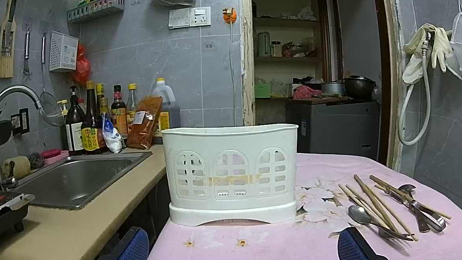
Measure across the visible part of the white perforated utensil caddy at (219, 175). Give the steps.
Actual size ≈ 17.6 cm
Endpoints: (167, 178), (295, 172)
Size in the image = √((295 - 167)² + (178 - 172)²) = 128 px
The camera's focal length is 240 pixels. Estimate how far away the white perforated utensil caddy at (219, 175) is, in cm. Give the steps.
Depth = focal length × actual size / size in the image = 240 × 17.6 / 128 = 33.0 cm
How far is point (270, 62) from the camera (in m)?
2.15
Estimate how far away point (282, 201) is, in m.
0.33
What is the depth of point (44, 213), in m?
0.32
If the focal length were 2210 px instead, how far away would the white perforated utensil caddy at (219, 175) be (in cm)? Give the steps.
Depth = focal length × actual size / size in the image = 2210 × 17.6 / 128 = 303.9 cm
